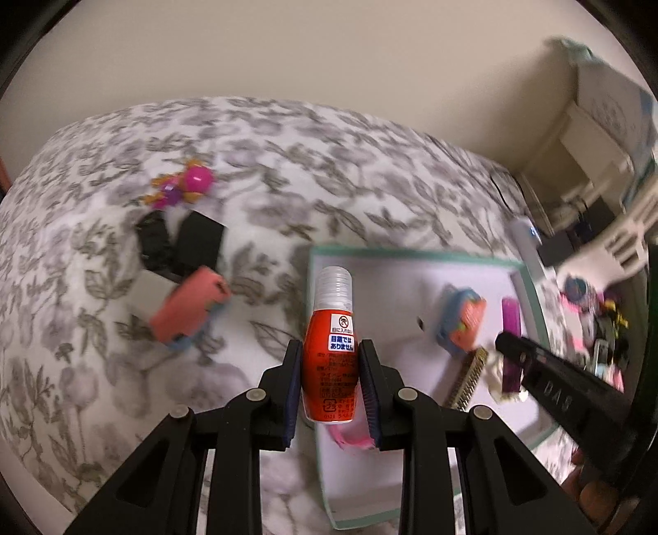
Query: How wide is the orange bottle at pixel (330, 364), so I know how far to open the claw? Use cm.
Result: 2.4 centimeters
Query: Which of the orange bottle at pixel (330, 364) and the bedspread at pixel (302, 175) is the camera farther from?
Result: the bedspread
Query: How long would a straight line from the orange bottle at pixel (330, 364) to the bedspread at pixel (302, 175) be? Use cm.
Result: 25.1 centimeters
